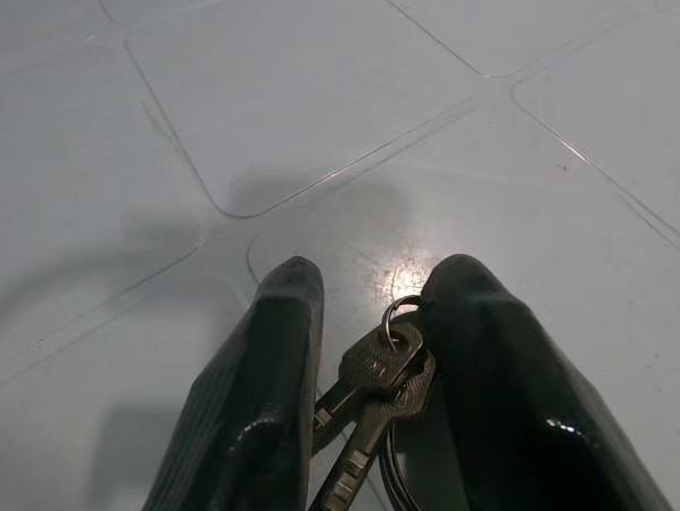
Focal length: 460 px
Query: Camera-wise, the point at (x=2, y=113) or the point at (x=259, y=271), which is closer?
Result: the point at (x=259, y=271)
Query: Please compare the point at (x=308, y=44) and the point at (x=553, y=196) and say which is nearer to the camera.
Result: the point at (x=553, y=196)
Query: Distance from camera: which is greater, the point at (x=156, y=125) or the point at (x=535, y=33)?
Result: the point at (x=535, y=33)
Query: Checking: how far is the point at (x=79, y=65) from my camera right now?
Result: 0.170 m
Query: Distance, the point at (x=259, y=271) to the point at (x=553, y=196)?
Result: 0.090 m
